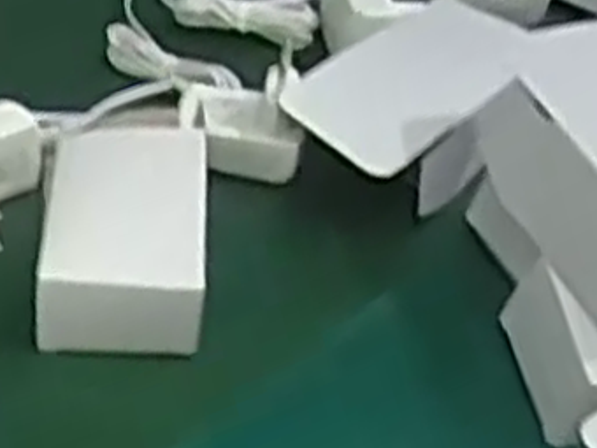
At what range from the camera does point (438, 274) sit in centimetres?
57.8

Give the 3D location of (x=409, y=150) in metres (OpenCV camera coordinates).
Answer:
(0.047, -0.032, 0.580)

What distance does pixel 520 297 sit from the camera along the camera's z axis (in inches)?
21.12

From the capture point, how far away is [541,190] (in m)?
0.52

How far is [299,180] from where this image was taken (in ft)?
2.02

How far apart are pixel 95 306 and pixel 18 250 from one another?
0.06m

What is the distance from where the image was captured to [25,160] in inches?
22.49

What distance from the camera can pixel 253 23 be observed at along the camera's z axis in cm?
68.8

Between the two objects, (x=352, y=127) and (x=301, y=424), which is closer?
(x=301, y=424)

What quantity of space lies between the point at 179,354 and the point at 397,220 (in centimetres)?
14.0

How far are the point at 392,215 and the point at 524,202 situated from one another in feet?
0.28

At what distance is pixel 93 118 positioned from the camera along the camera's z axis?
1.990 feet

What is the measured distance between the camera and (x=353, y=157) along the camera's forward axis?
0.56m

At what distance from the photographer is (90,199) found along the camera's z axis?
1.693 ft

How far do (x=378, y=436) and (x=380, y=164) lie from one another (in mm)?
136

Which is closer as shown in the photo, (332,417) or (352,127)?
(332,417)

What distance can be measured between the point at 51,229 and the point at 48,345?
0.154 ft

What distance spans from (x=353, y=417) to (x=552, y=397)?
0.251 ft

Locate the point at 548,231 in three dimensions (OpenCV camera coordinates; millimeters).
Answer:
(94, 4, 516)

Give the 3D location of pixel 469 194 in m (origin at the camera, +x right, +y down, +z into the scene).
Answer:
(0.076, -0.013, 0.605)
